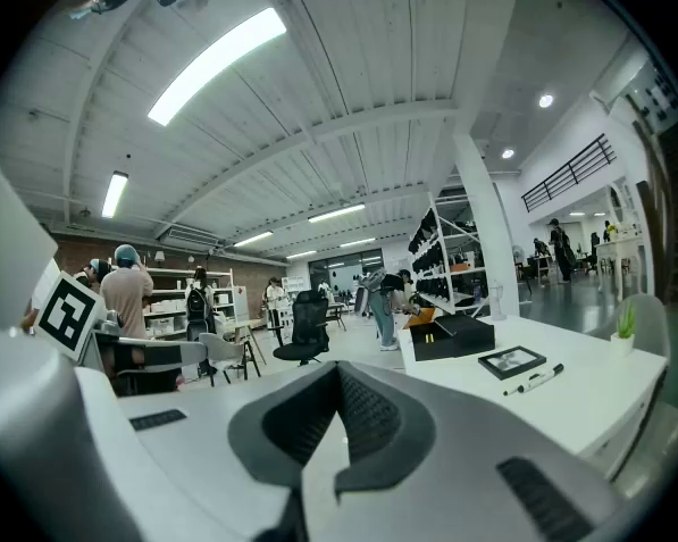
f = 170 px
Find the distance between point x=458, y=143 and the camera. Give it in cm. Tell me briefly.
The z-distance from the camera to point x=458, y=143 is 156.8 cm.
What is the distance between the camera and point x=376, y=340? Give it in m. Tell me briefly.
The camera sees point x=376, y=340 at a depth of 3.090 m.
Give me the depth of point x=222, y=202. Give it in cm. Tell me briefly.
Measured from the camera, point x=222, y=202 is 283.1 cm away.
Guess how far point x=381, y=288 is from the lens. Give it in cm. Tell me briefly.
Point x=381, y=288 has a depth from the camera of 248.0 cm.
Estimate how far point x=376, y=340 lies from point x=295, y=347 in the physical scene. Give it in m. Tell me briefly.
The 3D distance between point x=295, y=347 and point x=376, y=340 comes to 1.785 m.
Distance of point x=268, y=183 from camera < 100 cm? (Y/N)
N
